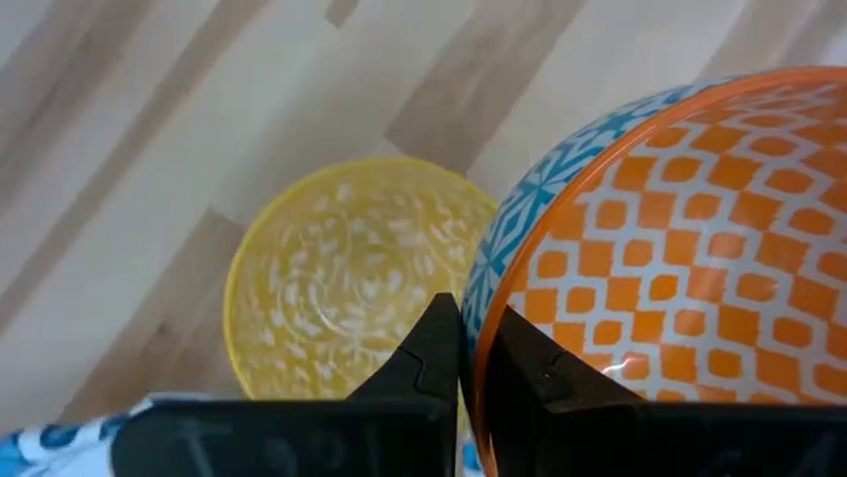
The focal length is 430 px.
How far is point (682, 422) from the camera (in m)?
0.035
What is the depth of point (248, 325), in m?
0.154
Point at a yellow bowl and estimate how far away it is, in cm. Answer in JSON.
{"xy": [360, 243], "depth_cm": 19.1}
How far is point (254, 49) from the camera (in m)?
0.189
